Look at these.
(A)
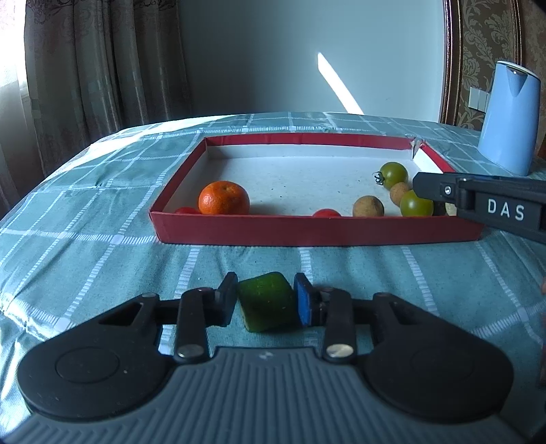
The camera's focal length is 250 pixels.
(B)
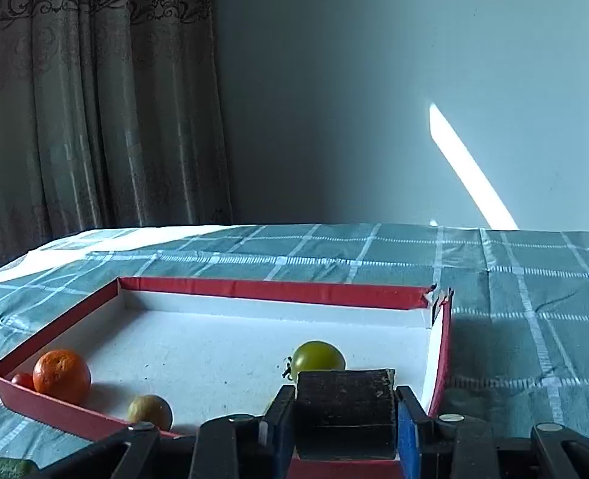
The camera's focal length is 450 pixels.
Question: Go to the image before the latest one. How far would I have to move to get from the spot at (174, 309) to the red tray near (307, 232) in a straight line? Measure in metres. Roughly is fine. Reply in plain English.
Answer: They're about 0.13 meters apart.

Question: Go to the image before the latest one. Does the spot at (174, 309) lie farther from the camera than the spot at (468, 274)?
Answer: No.

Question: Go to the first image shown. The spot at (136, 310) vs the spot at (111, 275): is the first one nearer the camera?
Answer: Yes.

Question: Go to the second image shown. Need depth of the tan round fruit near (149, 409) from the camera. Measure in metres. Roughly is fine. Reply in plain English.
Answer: Looks like 0.24 meters.

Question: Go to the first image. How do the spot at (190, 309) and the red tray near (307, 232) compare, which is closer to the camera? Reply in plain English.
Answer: It looks like the spot at (190, 309) is nearer.

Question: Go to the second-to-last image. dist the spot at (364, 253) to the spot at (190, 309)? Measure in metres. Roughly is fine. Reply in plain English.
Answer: roughly 0.15 meters

